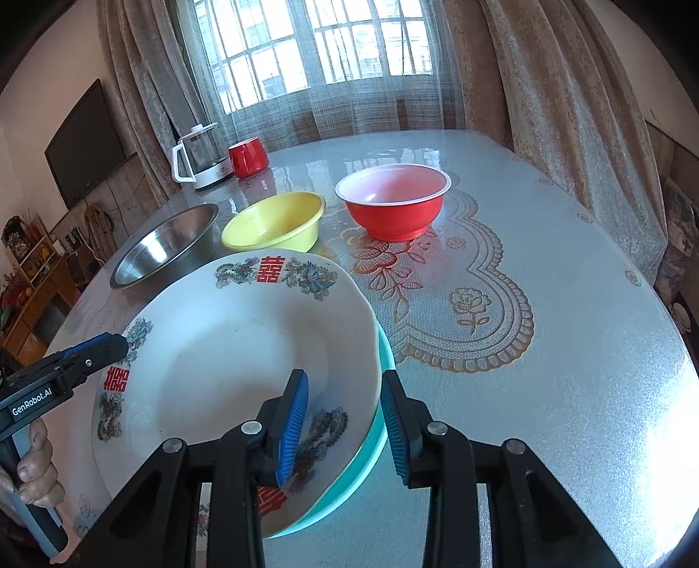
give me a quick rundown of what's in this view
A black gripper is at a large white plate with floral and red character decorations, with a turquoise dish beneath it. Also on the table are a metal bowl, a yellow bowl, a red bowl with a pale inside, a red mug and a glass kettle or jug with a white handle. Behind are a curtained window and a dark wall-mounted screen.
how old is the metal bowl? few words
Can't tell from a photo.
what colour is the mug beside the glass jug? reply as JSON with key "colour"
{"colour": "red"}
Work out how far the teal plate located at x=375, y=455 is from pixel x=225, y=303. (in metres) Format: JSON
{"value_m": 0.149}
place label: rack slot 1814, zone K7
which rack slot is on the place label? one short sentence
The rack slot is 1814.
Is the teal plate located at x=375, y=455 at a shallower depth than pixel x=479, y=239? Format: JSON
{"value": true}
